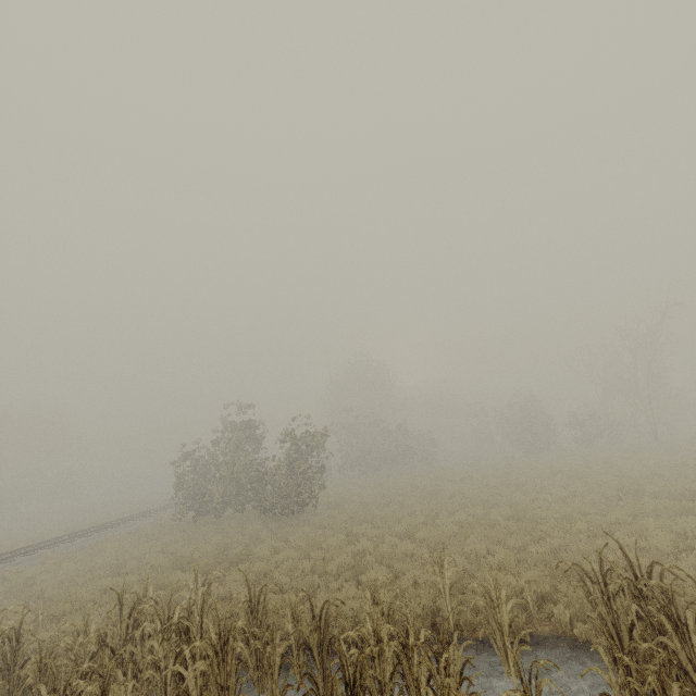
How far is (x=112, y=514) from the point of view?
34219 mm

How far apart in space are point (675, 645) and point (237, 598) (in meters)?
9.11

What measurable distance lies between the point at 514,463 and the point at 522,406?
51.9 feet

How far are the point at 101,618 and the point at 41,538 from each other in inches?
878

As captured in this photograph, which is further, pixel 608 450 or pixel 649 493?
pixel 608 450

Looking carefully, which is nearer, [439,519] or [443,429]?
[439,519]

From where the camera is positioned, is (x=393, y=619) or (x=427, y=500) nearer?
(x=393, y=619)

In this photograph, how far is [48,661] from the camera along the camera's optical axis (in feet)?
15.5

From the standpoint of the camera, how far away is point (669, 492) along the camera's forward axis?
528 inches

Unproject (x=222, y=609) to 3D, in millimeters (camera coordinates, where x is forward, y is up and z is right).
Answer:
(8031, -6036, -2899)

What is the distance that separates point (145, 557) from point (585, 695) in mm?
16413

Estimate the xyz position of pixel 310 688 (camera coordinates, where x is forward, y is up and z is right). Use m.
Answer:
(3.89, -3.82, -0.42)

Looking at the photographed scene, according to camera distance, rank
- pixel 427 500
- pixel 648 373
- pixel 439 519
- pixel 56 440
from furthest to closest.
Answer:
pixel 56 440 → pixel 648 373 → pixel 427 500 → pixel 439 519

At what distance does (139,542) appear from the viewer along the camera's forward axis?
17.2 m

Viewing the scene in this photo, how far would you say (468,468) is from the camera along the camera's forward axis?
32.0m

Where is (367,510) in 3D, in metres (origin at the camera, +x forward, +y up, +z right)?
(17.89, -8.36, 0.98)

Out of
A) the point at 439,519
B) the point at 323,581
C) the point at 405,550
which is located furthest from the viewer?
the point at 439,519

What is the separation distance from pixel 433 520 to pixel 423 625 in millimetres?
7931

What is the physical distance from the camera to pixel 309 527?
52.4 ft
